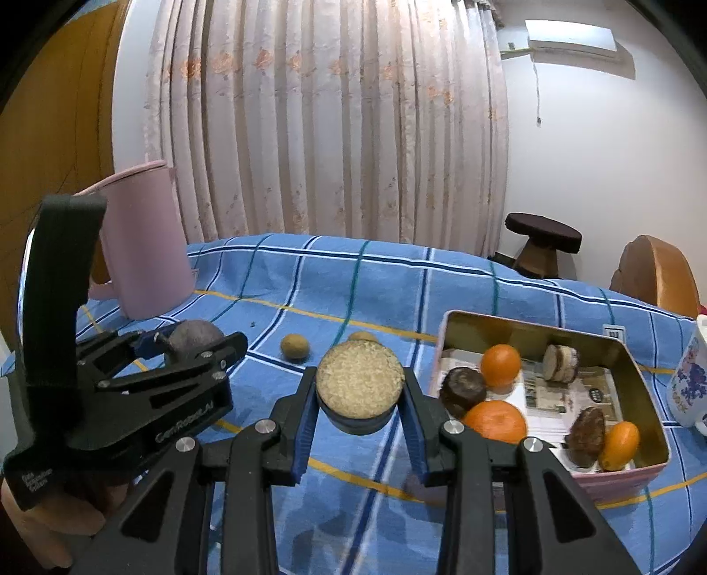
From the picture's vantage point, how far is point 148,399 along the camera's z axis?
0.081 meters

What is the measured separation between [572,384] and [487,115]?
215.2 centimetres

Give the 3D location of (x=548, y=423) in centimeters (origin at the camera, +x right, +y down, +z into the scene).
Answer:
(15.5, 9.6, 16.4)

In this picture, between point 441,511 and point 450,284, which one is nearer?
point 441,511

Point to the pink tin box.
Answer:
[636, 476]

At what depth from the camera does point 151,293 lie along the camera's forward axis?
0.999ft

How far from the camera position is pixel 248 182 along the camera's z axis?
87.9cm

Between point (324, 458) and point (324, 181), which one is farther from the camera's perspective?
point (324, 181)

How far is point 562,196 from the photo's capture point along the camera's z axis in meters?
1.641

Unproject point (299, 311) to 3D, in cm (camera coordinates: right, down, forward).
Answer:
(-6.6, 0.8, 30.9)

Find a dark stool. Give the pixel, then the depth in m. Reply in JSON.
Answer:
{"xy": [541, 243], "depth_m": 1.534}

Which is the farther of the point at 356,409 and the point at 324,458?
the point at 324,458

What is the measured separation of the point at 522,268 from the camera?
1.706 m

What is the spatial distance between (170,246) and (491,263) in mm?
429

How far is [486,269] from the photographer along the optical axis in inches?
10.75

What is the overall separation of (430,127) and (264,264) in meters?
1.458

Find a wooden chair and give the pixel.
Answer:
(659,274)

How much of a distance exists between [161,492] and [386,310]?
0.262 m

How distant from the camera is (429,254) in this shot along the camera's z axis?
0.299 m

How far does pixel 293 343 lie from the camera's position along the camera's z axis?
241 millimetres
